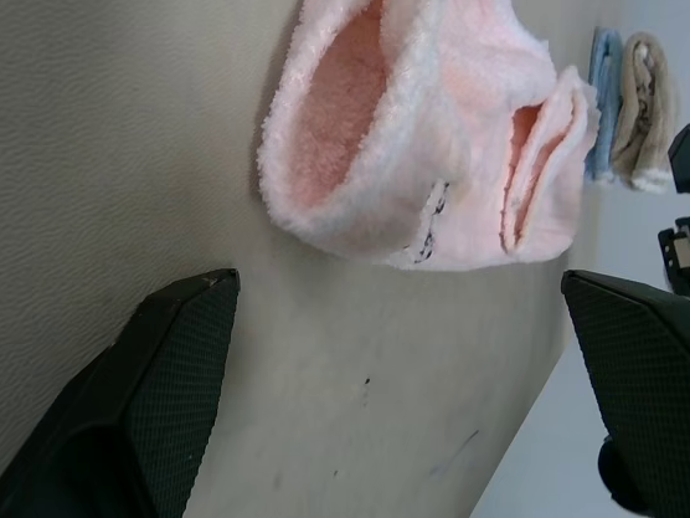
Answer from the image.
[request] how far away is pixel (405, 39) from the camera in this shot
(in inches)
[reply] 3.2 in.
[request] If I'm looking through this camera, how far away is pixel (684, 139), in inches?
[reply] 10.5 in.
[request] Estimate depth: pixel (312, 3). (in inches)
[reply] 3.6 in.
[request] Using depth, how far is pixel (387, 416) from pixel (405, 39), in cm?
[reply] 13.0 cm.
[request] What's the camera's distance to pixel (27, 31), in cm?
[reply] 6.5 cm.
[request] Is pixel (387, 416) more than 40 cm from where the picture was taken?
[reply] No.
